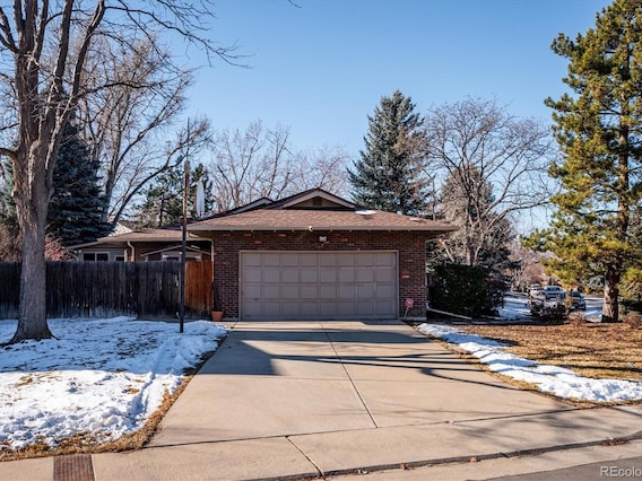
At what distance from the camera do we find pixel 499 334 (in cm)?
1323

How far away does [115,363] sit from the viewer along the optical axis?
8631 mm

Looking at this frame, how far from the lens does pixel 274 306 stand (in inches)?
611

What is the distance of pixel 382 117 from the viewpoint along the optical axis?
3066cm

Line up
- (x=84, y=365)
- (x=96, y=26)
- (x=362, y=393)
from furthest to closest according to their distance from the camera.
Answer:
(x=96, y=26) → (x=84, y=365) → (x=362, y=393)

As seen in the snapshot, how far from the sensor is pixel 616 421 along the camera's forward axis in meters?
6.09

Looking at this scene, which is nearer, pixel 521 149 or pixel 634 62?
pixel 634 62

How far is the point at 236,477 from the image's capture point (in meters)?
4.34

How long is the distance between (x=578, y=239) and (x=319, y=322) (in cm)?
819

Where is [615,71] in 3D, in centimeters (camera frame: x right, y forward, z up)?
(877, 1590, 504)

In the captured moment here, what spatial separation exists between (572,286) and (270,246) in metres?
9.57

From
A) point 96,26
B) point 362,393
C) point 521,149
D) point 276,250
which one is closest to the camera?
point 362,393

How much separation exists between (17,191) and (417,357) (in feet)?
28.2

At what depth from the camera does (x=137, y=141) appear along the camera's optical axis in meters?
33.5

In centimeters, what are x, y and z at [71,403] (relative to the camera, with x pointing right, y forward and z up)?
(-291, 613, -191)

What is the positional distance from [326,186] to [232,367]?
1267 inches

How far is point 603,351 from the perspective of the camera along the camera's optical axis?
35.7ft

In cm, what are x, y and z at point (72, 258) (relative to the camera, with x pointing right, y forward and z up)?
(-1158, 2446, -82)

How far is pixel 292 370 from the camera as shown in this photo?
8.49m

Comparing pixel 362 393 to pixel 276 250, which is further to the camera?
pixel 276 250

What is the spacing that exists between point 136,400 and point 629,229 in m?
15.5

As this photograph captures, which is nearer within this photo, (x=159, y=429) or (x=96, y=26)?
(x=159, y=429)

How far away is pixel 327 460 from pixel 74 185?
79.4 ft
